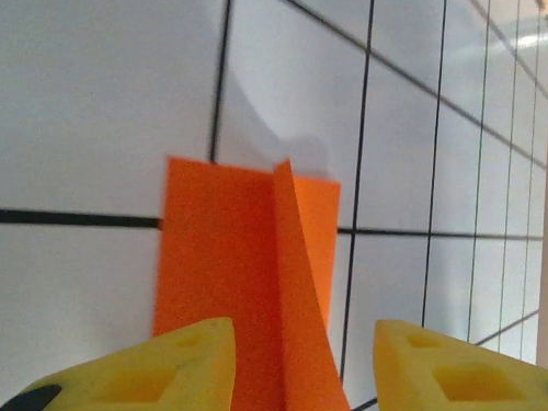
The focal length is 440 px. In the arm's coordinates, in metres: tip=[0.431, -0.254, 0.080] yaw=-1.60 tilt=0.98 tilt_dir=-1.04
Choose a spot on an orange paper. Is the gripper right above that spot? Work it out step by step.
Orange paper: pixel (248, 253)
Going straight down, the gripper lands at: (131, 289)
Error right in the picture ≈ 0.051 m
Error up in the picture ≈ 0.005 m
Picture right, in the arm's axes = (cos(yaw), sin(yaw)) = (cos(-1.60), sin(-1.60)) = (-0.029, -1.000)
Picture up, in the arm's axes = (-sin(yaw), cos(yaw)) = (1.000, -0.029)
Move = error right × picture right + error up × picture up = 0.051 × (-0.029, -1.000) + 0.005 × (1.000, -0.029) = (0.004, -0.051) m
New position = tip + move = (0.431, -0.254) + (0.004, -0.051) = (0.435, -0.305) m
Distance to move = √(0.004² + (-0.051)²) = 0.051 m
Lined up (within 0.02 m)? 0.051 ≥ 0.02, so no
